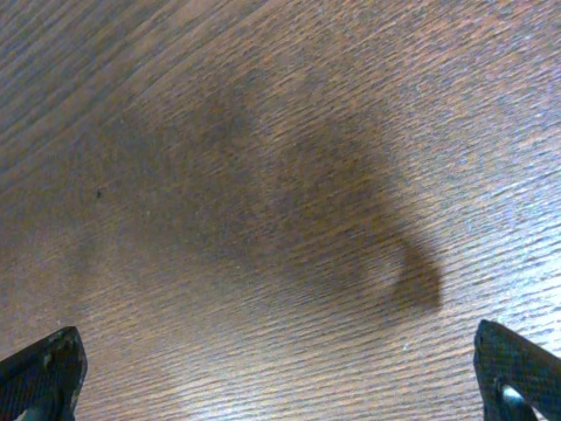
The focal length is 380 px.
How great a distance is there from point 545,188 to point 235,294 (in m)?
0.10

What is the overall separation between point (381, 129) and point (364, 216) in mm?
26

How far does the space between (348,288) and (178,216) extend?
0.06 meters

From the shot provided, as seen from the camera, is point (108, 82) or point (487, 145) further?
point (108, 82)

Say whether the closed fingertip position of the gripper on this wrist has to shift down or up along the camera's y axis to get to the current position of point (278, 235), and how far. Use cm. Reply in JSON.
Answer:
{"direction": "up", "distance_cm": 2.7}

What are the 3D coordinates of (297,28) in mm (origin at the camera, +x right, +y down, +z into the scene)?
(5, -51, 105)

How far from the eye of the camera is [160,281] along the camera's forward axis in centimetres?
13.6

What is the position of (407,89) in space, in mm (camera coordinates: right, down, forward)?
(34, -32, 103)

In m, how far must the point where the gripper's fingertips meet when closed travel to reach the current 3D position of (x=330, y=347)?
0.04

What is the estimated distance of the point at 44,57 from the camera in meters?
0.13

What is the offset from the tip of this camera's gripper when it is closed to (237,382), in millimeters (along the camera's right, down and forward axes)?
(-12, 29, 44)

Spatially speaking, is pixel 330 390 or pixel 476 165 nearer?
pixel 476 165

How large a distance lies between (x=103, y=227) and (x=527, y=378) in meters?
0.13

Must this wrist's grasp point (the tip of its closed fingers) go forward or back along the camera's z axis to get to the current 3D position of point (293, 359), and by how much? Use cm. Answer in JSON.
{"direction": "forward", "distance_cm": 3.6}

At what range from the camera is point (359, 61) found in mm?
104

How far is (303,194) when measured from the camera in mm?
116

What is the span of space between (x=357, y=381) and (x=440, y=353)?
28mm

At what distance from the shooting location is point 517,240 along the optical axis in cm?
10.5

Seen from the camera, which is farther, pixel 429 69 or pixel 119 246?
pixel 119 246

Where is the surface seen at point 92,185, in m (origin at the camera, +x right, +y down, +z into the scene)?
(-0.067, -0.009, 0.133)

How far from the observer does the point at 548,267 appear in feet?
0.34

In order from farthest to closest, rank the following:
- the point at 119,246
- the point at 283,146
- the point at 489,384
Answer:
the point at 119,246 > the point at 283,146 > the point at 489,384

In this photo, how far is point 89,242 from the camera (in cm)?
14.0

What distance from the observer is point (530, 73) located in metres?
0.10

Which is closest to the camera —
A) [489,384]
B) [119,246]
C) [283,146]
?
[489,384]

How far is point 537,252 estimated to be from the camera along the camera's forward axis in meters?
0.10

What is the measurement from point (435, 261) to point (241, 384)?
81 millimetres
